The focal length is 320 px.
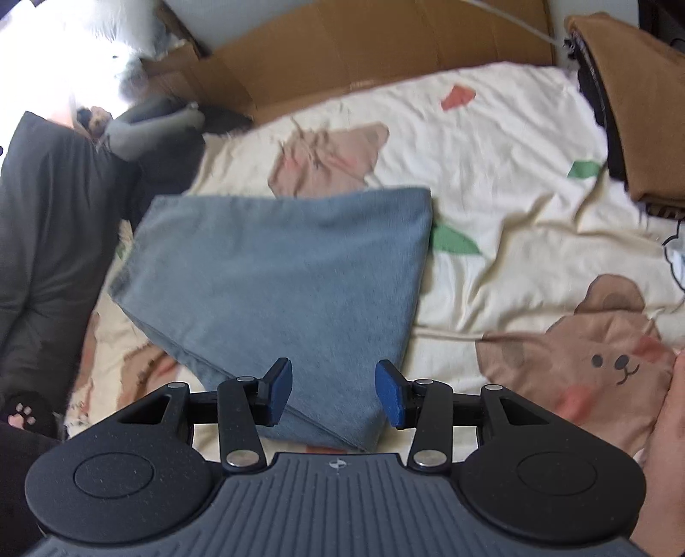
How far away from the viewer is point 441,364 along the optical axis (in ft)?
0.873

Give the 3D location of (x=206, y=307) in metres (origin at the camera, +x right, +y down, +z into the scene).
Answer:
(-0.189, 0.021, 0.409)

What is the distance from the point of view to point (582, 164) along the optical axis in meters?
0.284

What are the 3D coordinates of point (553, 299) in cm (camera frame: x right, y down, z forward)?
(18.9, 0.6, 24.3)

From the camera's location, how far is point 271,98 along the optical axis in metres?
0.719

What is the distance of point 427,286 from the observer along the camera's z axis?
0.308 meters

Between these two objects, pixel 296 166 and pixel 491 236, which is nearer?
pixel 491 236

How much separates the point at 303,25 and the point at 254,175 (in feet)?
1.189

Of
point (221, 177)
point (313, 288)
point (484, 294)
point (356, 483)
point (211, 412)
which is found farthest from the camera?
point (221, 177)

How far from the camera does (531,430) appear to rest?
2.46 inches

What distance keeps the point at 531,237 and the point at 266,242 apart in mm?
329

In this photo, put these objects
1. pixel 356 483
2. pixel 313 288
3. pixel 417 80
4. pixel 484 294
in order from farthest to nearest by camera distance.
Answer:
1. pixel 417 80
2. pixel 313 288
3. pixel 484 294
4. pixel 356 483

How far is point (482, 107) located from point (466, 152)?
0.112 m

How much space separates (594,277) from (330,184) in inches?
14.27

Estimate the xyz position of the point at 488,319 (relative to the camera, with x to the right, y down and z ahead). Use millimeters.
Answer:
(128, 24, 261)

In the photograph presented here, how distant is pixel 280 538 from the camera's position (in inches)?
1.52

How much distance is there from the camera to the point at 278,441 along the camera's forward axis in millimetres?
289

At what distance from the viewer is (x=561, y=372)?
21.4 centimetres

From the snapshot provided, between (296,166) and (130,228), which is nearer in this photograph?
(296,166)

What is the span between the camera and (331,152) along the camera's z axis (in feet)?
1.572

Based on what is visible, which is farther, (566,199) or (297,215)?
(297,215)

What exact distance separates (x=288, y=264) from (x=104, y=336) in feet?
1.652

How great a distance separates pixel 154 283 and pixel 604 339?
0.591 metres
